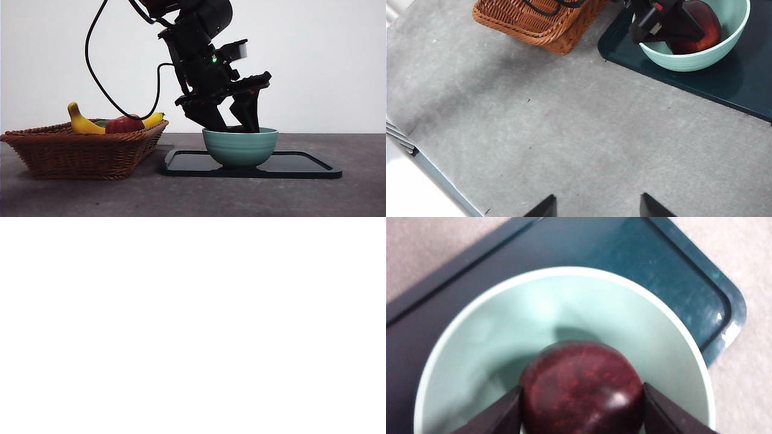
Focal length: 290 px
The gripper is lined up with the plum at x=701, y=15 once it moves 10.7 centimetres right and 7.7 centimetres up.
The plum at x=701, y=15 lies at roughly 29.9 centimetres from the camera.
